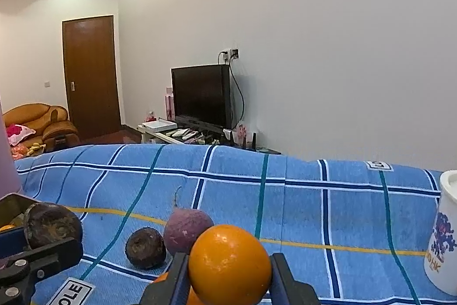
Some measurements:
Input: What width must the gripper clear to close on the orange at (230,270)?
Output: About 35 mm, judging by the image.
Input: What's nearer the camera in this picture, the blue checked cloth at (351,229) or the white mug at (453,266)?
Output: The white mug is the nearer one.
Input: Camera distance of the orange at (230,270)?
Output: Looks like 99 mm.
